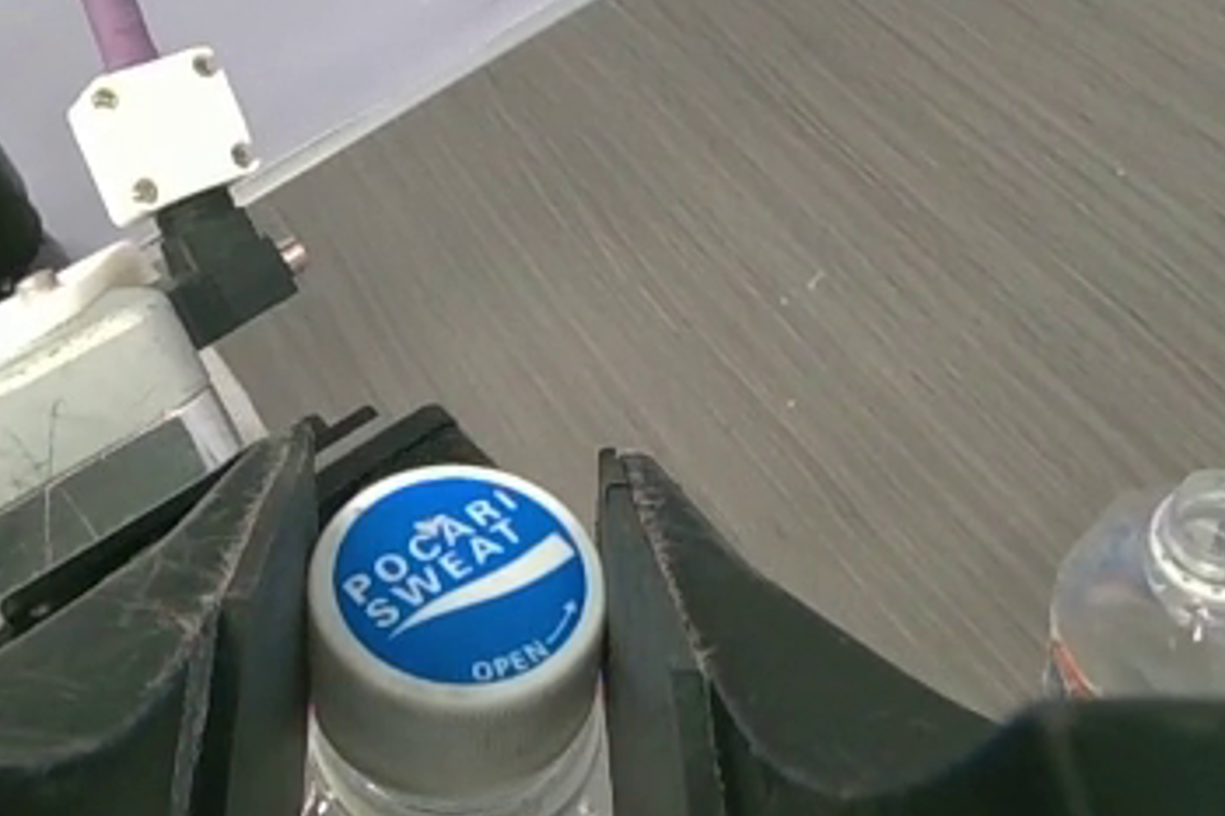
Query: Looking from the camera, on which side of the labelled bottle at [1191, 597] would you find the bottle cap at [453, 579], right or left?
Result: Left.
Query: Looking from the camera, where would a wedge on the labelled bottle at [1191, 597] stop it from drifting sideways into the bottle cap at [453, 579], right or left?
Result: Left.
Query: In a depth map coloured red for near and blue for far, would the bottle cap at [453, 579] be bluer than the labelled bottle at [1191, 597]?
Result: No.
